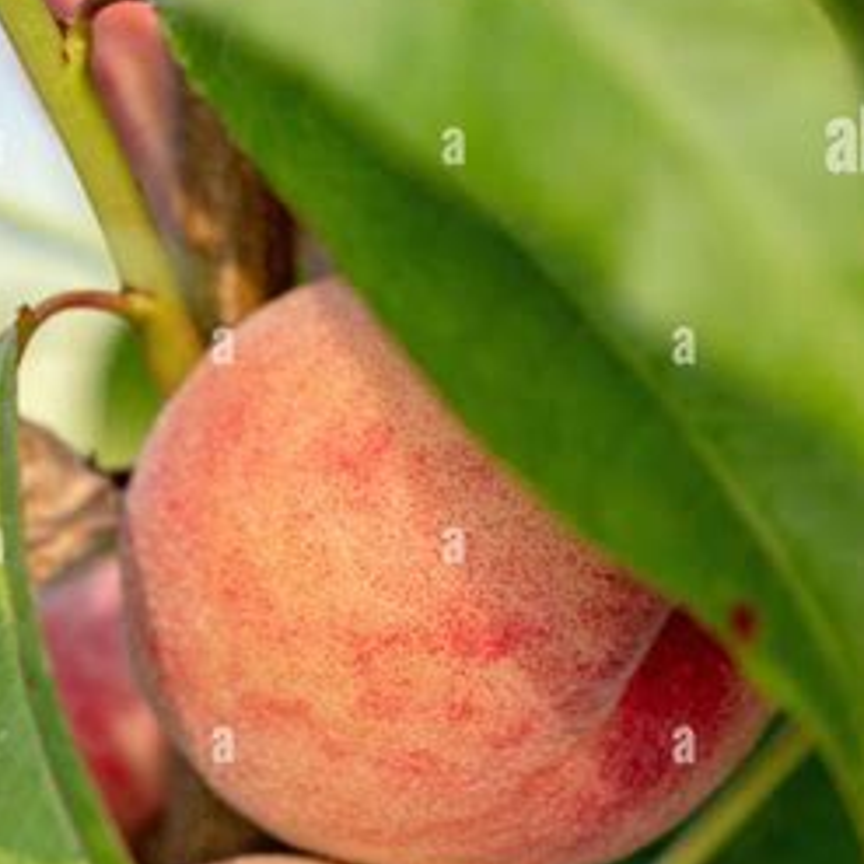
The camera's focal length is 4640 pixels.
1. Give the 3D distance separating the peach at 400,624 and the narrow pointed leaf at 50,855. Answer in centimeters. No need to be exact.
7
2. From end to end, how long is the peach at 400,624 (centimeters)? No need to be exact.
6
